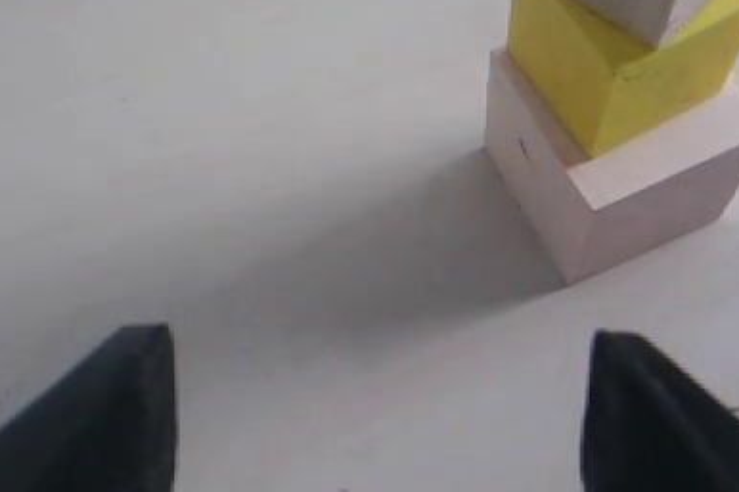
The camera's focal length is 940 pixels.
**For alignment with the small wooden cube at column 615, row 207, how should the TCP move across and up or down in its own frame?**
8.7cm to the right; 7.3cm down

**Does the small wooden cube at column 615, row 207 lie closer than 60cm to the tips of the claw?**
yep

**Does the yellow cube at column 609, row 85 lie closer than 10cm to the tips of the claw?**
nope

